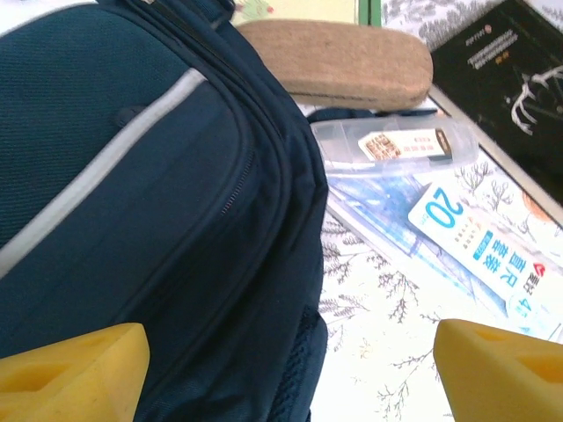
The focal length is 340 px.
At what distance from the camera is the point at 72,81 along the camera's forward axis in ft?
0.587

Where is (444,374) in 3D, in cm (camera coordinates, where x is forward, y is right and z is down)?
(8.9, 4.2, 4.3)

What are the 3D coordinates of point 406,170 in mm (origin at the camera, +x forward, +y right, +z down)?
(252, 90, -31)

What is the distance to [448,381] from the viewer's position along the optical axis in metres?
0.087

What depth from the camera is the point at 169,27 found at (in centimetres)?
21.4

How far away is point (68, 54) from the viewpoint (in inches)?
7.25

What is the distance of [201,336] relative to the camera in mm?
156

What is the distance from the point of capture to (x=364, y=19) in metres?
0.309

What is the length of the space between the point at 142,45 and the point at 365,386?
9.70 inches

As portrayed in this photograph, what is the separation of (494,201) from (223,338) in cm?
23.3

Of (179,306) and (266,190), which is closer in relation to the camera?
(179,306)

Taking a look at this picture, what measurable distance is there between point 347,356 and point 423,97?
19.7cm

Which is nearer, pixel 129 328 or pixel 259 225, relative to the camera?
pixel 129 328

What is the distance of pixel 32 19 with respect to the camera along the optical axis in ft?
0.624

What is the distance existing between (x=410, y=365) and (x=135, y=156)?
0.692 feet

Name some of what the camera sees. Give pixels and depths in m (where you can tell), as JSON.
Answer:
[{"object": "brown glasses case", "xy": [343, 61]}, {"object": "clear plastic case", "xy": [396, 145]}, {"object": "blue-and-white packet", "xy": [493, 255], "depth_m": 0.253}]

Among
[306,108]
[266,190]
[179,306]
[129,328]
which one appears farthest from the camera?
[306,108]

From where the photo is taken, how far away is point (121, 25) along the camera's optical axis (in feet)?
0.638
